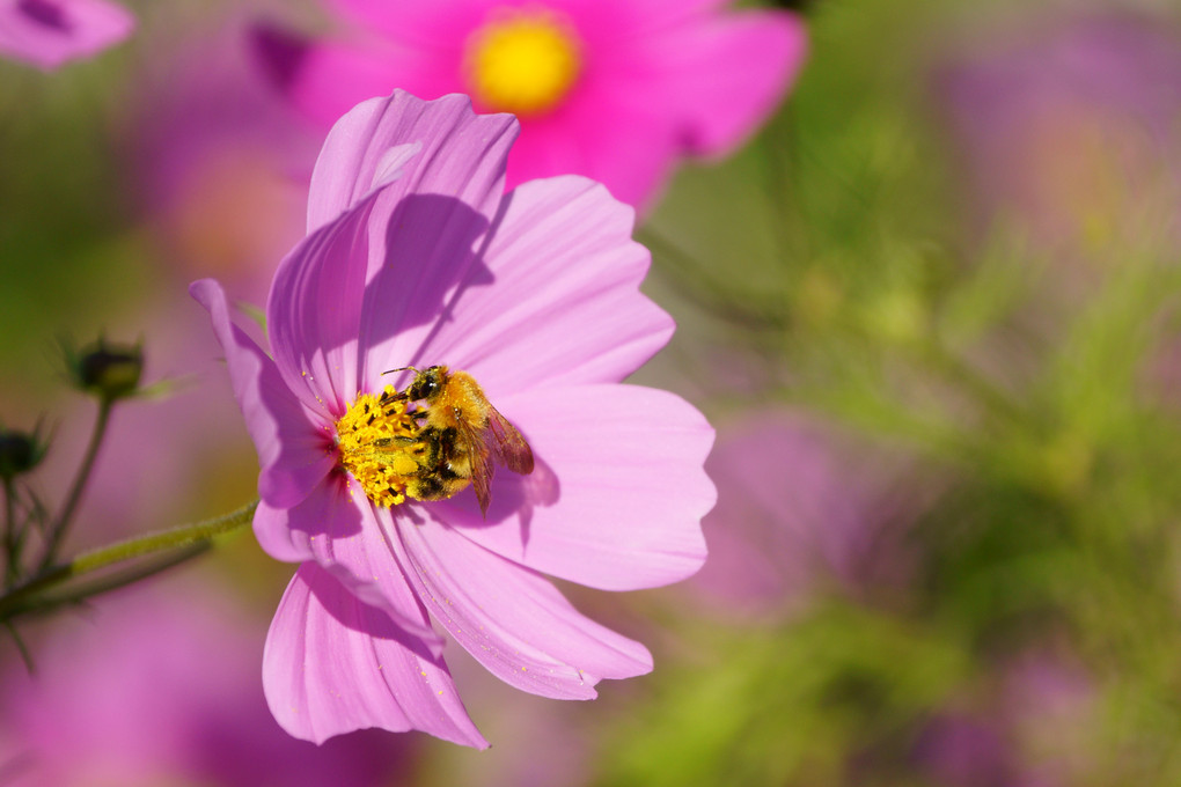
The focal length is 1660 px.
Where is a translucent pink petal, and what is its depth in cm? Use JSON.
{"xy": [386, 243], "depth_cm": 16.0}
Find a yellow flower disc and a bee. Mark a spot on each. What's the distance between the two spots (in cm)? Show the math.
Yellow flower disc: at (522, 61), depth ≈ 22.4 cm
Bee: at (460, 436), depth ≈ 15.9 cm
Difference in the image plane ≈ 4.9 cm
Depth difference = 22.4 − 15.9 = 6.5 cm
Straight-line distance = √(difference in the image plane² + depth difference²) = √(4.9² + 6.5²) = 8.1 cm
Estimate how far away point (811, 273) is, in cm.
22.8
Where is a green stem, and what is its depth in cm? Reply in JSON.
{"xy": [76, 484], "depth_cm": 16.4}
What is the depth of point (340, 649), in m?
0.150
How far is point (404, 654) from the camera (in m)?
0.151
